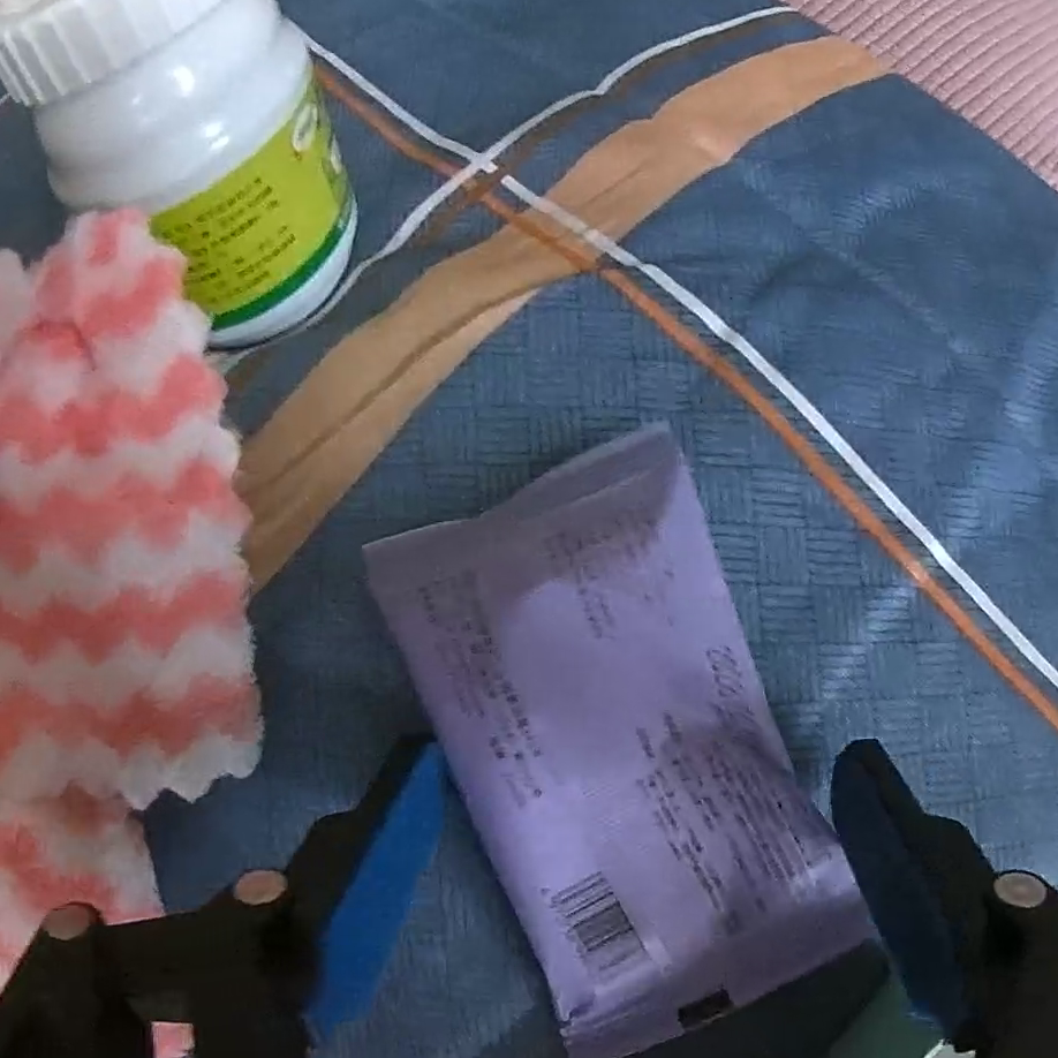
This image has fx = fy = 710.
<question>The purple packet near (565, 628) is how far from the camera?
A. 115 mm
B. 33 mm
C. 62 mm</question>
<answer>A</answer>
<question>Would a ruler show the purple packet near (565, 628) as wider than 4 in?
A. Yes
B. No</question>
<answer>B</answer>
